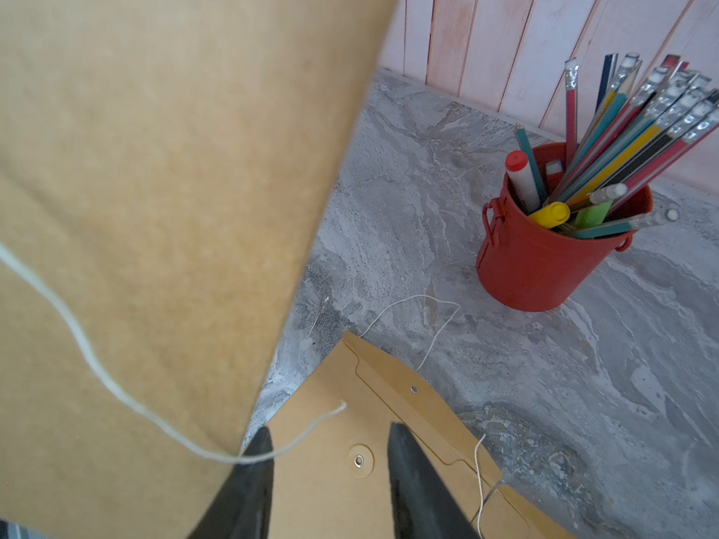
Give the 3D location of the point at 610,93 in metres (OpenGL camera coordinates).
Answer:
(0.167, 0.111, -0.225)

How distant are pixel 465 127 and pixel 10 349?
51.6cm

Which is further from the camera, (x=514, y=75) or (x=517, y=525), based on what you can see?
(x=514, y=75)

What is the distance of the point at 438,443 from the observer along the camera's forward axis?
0.28 metres

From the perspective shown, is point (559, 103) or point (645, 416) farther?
point (559, 103)

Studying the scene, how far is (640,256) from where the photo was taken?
1.153ft

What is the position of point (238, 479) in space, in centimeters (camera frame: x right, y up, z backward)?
(-2.8, -4.5, -7.1)

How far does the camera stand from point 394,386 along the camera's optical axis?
302 mm

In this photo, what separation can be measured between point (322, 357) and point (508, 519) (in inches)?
7.62

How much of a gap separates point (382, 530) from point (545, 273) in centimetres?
23.7

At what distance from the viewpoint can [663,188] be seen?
38.7 cm

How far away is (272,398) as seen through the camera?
0.32 metres

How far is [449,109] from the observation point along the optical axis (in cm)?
49.9

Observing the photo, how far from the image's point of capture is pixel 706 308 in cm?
31.9

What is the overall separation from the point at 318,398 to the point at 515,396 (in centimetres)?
18.1

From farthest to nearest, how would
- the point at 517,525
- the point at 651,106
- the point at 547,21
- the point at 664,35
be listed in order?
the point at 547,21, the point at 664,35, the point at 517,525, the point at 651,106

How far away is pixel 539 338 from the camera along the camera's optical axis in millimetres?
320

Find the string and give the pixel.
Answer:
(71,321)
